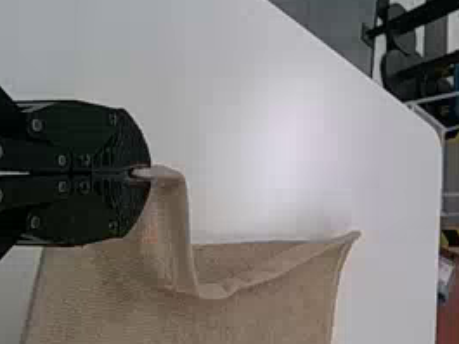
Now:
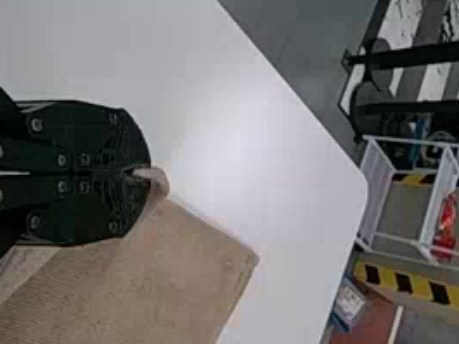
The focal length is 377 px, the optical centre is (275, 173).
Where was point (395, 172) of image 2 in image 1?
[446, 130]
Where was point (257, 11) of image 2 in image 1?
hidden
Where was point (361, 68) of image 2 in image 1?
[382, 38]
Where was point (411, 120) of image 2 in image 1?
[447, 74]
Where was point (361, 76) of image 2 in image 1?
[384, 47]
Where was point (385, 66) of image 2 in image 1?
[405, 29]
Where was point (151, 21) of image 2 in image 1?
[220, 35]
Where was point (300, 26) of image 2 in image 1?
[312, 17]
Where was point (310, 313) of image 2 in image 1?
[421, 269]
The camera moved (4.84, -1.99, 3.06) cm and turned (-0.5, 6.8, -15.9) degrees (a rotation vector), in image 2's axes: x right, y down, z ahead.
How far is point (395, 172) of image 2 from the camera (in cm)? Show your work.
In image 1: (446, 130)
Lens distortion: small
Without the rotation = (446, 130) rotated by (0.5, -6.8, 15.9) degrees = (400, 169)
Parallax in x = 400 - 395 = 5 px, too small to triangulate
Depth ~ 234.2 cm
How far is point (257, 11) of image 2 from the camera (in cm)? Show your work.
In image 1: hidden, so can't triangulate
Depth ~ 154.4 cm
